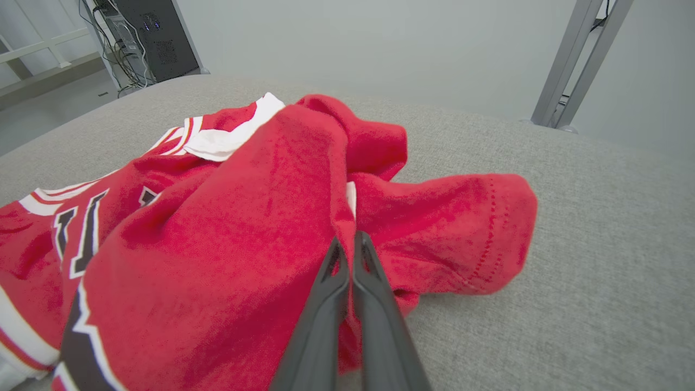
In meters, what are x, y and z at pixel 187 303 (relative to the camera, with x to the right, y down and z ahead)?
(-0.057, 0.032, 0.095)

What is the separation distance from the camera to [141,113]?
33.2cm

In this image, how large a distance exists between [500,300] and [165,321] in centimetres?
14.8

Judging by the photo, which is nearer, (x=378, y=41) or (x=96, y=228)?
(x=96, y=228)

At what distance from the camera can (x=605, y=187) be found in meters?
0.185

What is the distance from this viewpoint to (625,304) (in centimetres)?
12.4

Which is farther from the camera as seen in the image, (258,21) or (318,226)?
(258,21)

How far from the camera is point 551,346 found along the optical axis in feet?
0.379

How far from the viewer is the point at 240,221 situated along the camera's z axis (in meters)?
0.116

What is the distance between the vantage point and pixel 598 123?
1.457 ft

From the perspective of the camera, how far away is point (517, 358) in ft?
0.376

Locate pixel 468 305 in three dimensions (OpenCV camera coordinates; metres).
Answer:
(0.061, 0.045, 0.134)

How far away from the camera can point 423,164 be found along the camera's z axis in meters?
0.217

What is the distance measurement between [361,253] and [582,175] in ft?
0.673

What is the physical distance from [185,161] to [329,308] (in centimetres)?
17.8

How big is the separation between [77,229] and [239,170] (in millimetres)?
92

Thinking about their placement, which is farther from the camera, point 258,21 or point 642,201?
point 258,21

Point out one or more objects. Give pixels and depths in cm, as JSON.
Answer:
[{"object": "jersey", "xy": [244, 217], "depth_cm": 11.6}]
